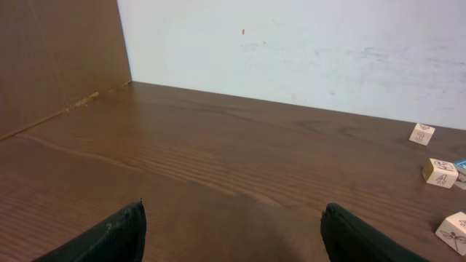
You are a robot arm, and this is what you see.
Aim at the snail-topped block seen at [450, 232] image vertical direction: down
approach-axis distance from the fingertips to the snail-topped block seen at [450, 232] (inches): 4.7
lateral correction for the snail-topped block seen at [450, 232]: right
